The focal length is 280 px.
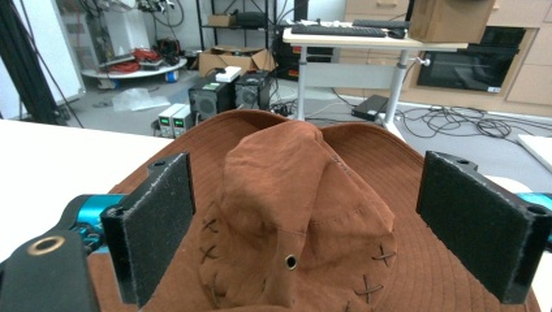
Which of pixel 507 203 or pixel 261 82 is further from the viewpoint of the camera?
pixel 261 82

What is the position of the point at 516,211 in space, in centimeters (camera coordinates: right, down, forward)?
(5.5, 1.3, 6.5)

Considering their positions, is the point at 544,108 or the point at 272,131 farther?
the point at 544,108

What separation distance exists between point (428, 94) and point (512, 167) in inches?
38.24

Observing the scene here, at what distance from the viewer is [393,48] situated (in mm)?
1242

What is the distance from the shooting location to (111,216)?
6.1 cm

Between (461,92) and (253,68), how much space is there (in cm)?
175.6

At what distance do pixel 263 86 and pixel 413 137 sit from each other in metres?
1.09

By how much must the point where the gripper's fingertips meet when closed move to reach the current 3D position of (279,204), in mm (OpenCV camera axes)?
(-7, 23, 55)

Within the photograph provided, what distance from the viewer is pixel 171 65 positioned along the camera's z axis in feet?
9.15

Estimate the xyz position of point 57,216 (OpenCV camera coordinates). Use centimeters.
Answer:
(-22.5, 6.3, 29.0)

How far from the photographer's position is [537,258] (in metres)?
0.06

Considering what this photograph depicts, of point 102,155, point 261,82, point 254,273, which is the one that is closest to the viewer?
point 254,273

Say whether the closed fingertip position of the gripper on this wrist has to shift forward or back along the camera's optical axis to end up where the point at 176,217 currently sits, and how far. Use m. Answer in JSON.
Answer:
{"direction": "back", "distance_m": 0.023}

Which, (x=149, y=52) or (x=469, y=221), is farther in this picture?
(x=149, y=52)

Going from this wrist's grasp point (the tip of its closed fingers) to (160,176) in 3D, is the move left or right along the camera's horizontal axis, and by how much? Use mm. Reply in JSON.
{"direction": "left", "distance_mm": 42}

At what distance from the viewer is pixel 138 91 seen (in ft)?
7.96

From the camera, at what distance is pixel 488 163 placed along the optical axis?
5.519 feet

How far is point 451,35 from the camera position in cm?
119.2

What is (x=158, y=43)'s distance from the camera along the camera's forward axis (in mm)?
2965

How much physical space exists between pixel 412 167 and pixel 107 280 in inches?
12.83

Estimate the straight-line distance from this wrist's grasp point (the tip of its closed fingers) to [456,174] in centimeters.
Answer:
5.3

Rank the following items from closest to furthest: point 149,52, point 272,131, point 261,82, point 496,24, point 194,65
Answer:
point 272,131
point 261,82
point 496,24
point 149,52
point 194,65

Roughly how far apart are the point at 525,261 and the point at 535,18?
8.939ft

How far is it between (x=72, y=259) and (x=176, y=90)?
2725mm

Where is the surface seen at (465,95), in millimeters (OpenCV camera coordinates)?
(1576, -499, 2335)

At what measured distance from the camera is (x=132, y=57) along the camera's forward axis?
2.65 m
